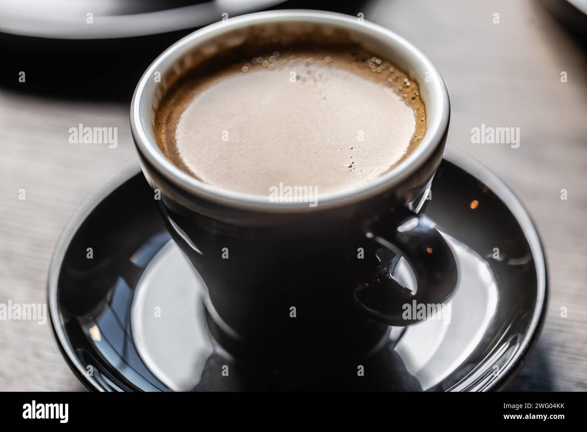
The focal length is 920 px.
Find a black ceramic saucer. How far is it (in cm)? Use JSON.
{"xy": [168, 310], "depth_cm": 22.9}
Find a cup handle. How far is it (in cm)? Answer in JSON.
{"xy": [420, 259], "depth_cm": 18.9}
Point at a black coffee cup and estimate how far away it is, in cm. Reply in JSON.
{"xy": [304, 246], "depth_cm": 19.1}
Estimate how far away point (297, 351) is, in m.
0.218
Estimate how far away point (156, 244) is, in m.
0.244
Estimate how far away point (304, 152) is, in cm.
21.4
